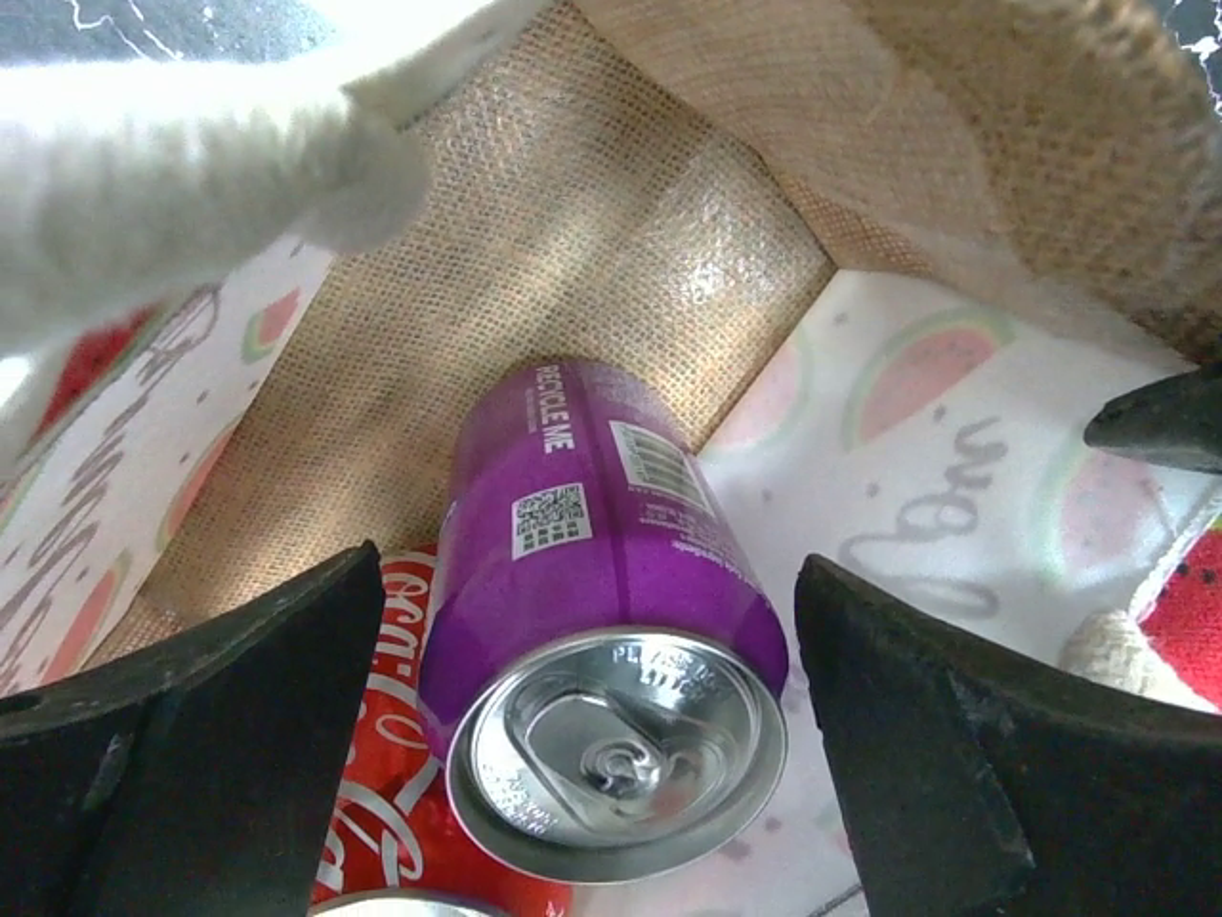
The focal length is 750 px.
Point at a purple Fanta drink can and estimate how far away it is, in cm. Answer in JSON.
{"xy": [604, 673], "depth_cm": 11.0}
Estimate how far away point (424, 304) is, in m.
0.194
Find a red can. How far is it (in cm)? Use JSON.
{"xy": [396, 835], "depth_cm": 13.0}
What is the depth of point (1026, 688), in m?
0.078
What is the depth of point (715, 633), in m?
0.112
